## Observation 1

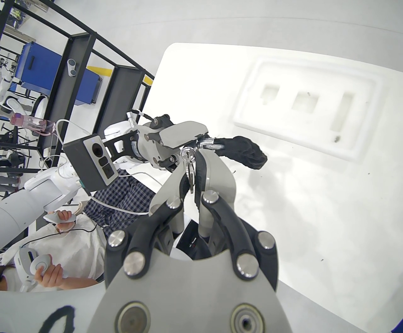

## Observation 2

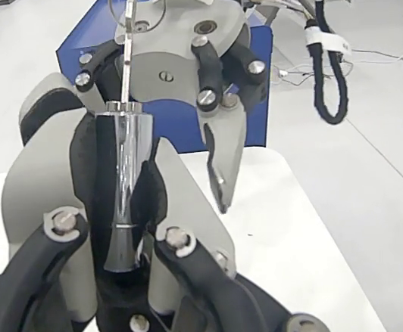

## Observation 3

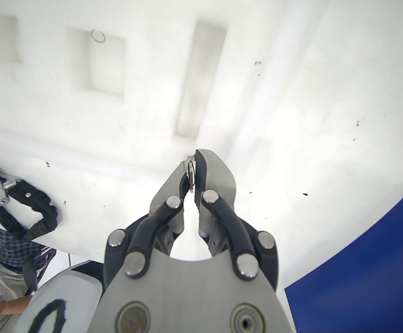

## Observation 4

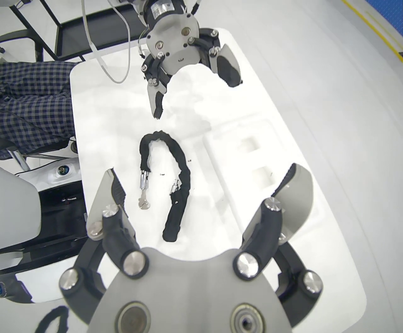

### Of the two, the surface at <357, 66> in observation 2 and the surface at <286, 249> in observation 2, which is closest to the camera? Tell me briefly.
The surface at <286, 249> in observation 2.

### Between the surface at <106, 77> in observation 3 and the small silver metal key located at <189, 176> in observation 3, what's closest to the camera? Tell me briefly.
the small silver metal key located at <189, 176> in observation 3

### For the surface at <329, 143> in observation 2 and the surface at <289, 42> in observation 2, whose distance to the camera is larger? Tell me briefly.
the surface at <289, 42> in observation 2

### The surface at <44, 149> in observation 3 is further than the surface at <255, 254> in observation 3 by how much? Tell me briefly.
By about 14 centimetres.

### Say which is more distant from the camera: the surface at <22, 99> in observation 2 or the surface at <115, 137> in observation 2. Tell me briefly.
The surface at <22, 99> in observation 2, by depth.

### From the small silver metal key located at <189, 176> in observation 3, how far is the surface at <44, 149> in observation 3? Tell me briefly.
My estimate is 24 centimetres.

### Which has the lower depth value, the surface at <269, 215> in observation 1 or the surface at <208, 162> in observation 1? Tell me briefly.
Going with the surface at <208, 162> in observation 1.

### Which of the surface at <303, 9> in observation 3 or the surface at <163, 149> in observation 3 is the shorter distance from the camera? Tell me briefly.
The surface at <303, 9> in observation 3 is closer.

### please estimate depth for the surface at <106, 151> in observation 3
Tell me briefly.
It's 19 centimetres away.

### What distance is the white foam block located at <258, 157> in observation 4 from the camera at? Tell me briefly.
Looks like 40 centimetres.

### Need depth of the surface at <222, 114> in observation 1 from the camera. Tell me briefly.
The camera is 50 centimetres from the surface at <222, 114> in observation 1.

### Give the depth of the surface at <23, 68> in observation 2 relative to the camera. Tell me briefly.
289 centimetres.

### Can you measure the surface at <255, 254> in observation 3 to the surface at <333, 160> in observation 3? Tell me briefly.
Around 19 centimetres.

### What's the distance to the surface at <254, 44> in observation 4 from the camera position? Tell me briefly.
About 138 centimetres.

